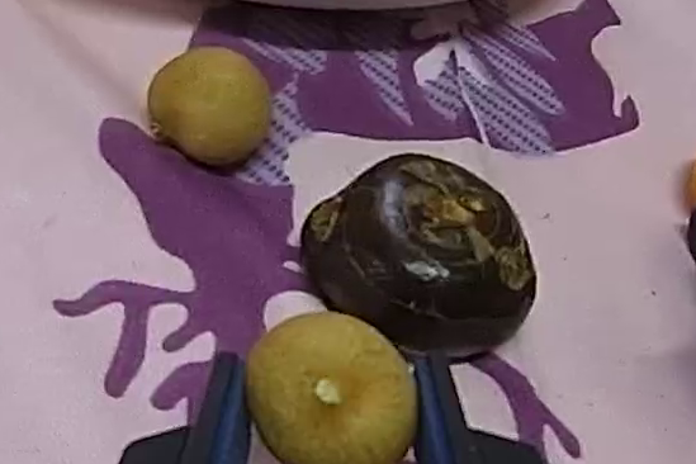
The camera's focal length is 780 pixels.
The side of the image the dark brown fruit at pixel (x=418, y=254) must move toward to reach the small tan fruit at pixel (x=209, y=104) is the left.
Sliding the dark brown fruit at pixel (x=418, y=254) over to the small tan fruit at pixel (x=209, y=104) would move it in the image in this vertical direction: up.
